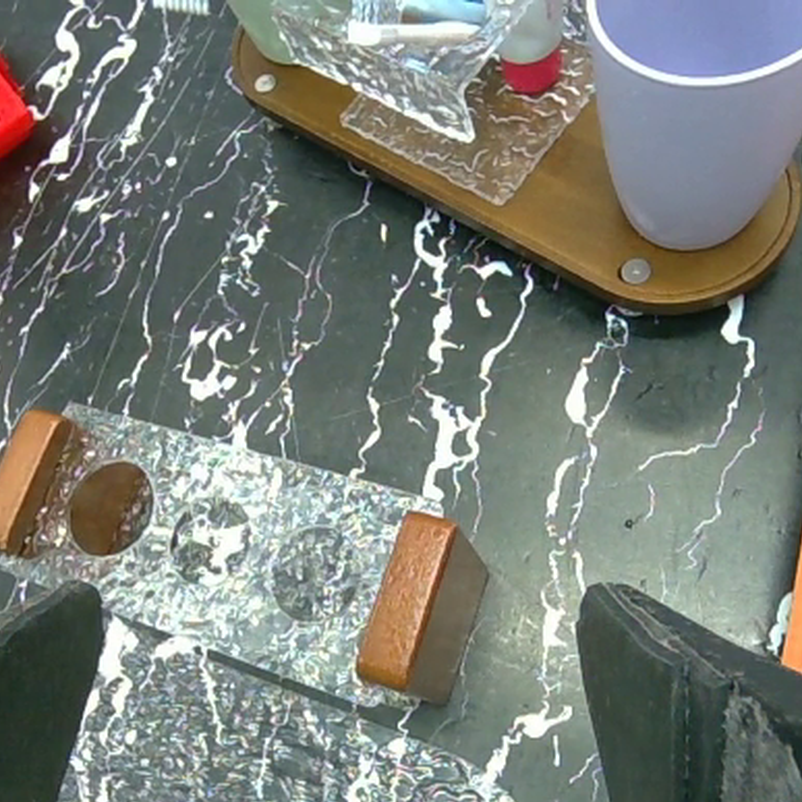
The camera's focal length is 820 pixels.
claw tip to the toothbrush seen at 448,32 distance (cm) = 24.1
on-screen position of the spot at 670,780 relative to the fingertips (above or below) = below
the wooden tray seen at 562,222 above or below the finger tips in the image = above
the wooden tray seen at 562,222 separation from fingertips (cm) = 25.9
